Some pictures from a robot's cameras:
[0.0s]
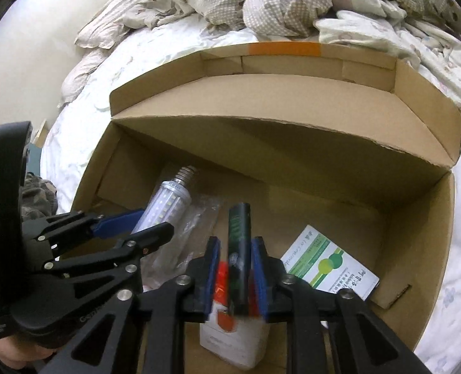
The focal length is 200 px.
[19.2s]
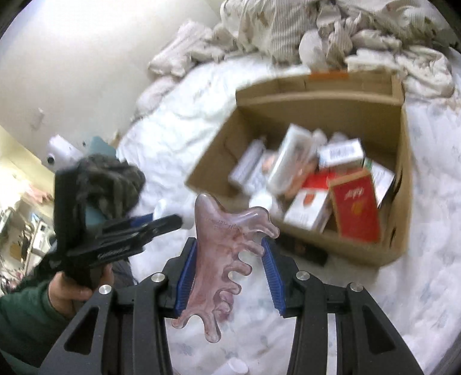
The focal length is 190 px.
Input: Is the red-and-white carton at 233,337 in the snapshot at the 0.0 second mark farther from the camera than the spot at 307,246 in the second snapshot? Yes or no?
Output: No.
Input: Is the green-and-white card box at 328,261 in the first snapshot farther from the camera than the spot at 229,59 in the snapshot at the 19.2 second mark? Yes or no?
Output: No.
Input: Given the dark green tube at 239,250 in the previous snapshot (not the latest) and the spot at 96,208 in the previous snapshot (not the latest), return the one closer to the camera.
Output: dark green tube at 239,250 in the previous snapshot (not the latest)
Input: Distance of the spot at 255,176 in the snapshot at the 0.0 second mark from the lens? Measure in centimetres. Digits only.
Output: 16.7
